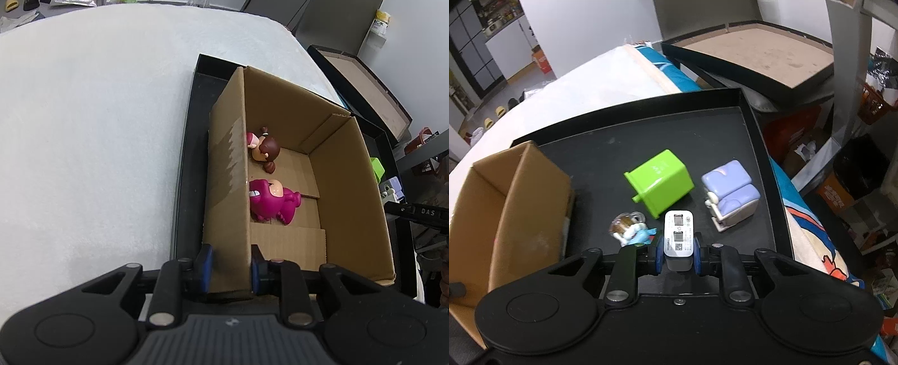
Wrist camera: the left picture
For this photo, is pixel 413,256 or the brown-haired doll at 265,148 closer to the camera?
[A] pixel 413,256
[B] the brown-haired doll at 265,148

B

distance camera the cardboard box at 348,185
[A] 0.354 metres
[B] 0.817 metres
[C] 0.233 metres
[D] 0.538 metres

C

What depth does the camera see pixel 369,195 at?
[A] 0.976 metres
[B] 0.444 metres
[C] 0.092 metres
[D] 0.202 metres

D

